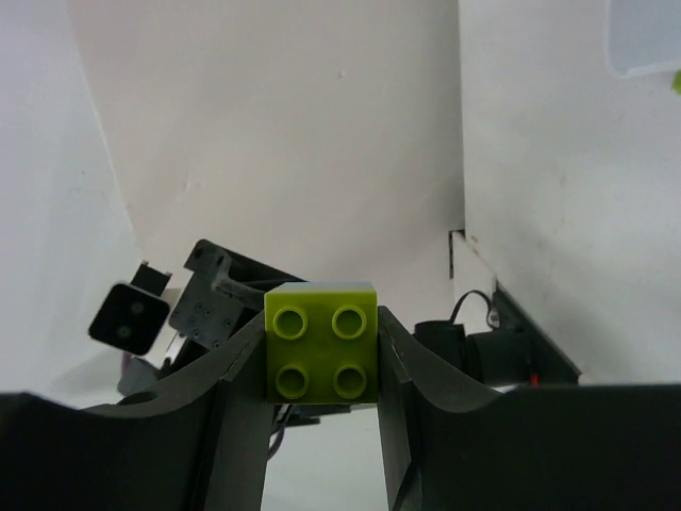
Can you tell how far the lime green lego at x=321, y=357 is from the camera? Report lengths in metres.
around 0.116 m
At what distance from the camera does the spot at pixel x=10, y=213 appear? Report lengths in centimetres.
around 71.2 cm
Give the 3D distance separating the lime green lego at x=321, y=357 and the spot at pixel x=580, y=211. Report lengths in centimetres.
around 30.1 cm
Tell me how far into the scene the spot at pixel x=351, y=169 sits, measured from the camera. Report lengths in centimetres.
around 69.4 cm
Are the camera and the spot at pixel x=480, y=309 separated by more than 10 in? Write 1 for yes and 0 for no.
1
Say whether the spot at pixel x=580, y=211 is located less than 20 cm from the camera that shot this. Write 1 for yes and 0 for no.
0
